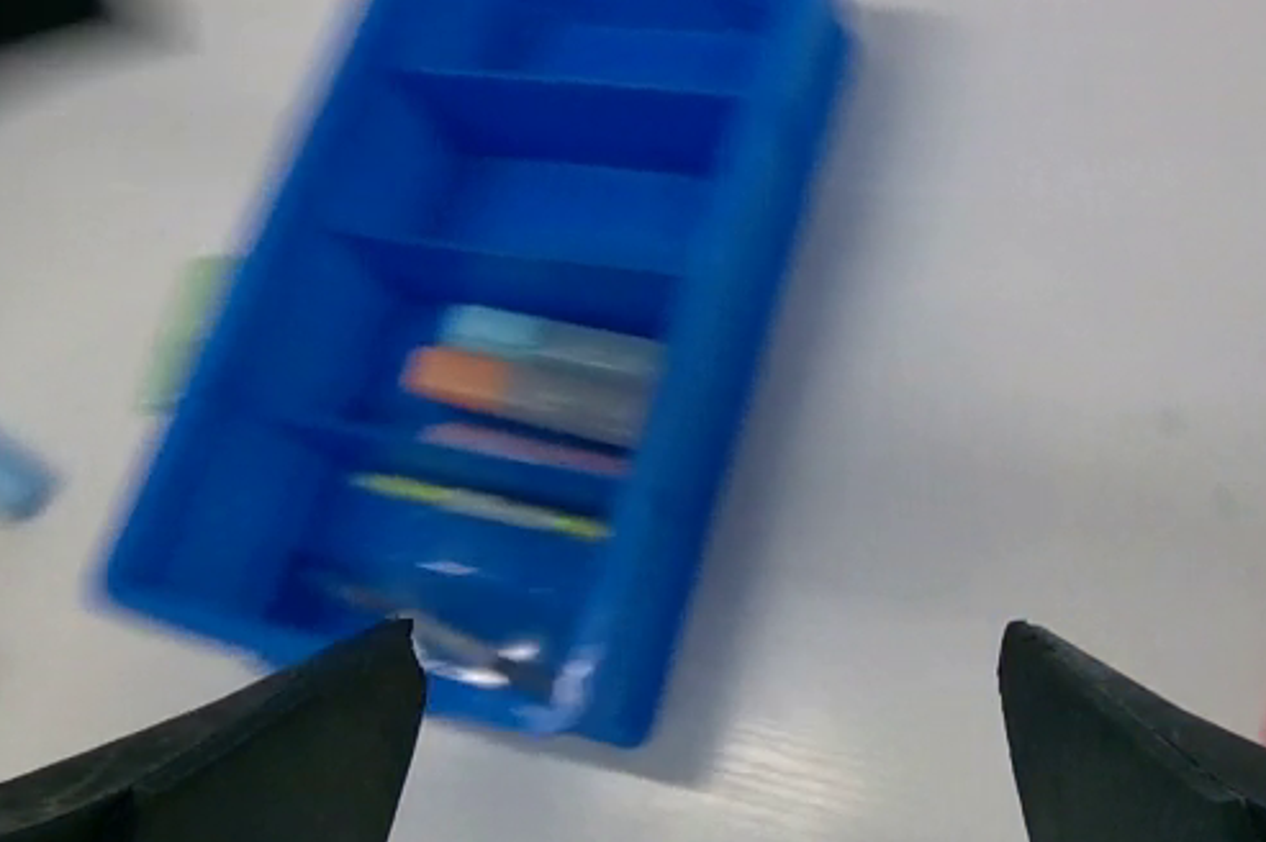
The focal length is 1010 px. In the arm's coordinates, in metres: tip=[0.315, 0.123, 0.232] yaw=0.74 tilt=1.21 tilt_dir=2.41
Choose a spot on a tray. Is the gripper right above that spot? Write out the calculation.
Tray: pixel (643, 573)
Spot straight below the gripper: (892, 770)
Offset right in the picture ~ -0.074 m
Offset up in the picture ~ 0.061 m
Picture right, in the arm's axes = (cos(yaw), sin(yaw)) = (cos(0.74), sin(0.74)) = (0.738, 0.674)
Picture up, in the arm's axes = (-sin(yaw), cos(yaw)) = (-0.674, 0.738)
Move = offset right * picture right + offset up * picture up = -0.074 * (0.738, 0.674) + 0.061 * (-0.674, 0.738) = (-0.096, -0.005) m
New position = tip + move = (0.315, 0.123) + (-0.096, -0.005) = (0.219, 0.118) m
Distance to move = sqrt((-0.096)**2 + (-0.005)**2) = 0.096 m
Lined up (within 0.02 m)? 0.096 >= 0.02, so no
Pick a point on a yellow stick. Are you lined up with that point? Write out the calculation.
Yellow stick: pixel (481, 506)
Spot straight below the gripper: (892, 770)
Offset right in the picture ~ -0.158 m
Offset up in the picture ~ 0.104 m
Picture right, in the arm's axes = (cos(yaw), sin(yaw)) = (cos(0.74), sin(0.74)) = (0.738, 0.674)
Picture up, in the arm's axes = (-sin(yaw), cos(yaw)) = (-0.674, 0.738)
Move = offset right * picture right + offset up * picture up = -0.158 * (0.738, 0.674) + 0.104 * (-0.674, 0.738) = (-0.187, -0.030) m
New position = tip + move = (0.315, 0.123) + (-0.187, -0.030) = (0.128, 0.093) m
Distance to move = sqrt((-0.187)**2 + (-0.030)**2) = 0.189 m
Lined up (within 0.02 m)? 0.189 >= 0.02, so no
